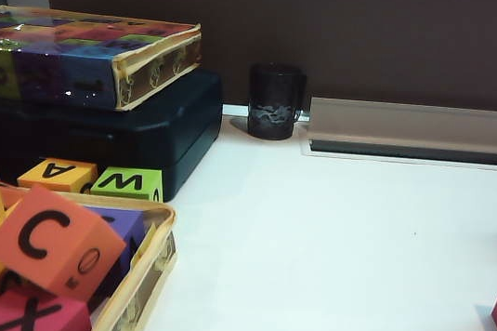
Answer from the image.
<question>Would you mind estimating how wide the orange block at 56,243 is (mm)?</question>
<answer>67</answer>
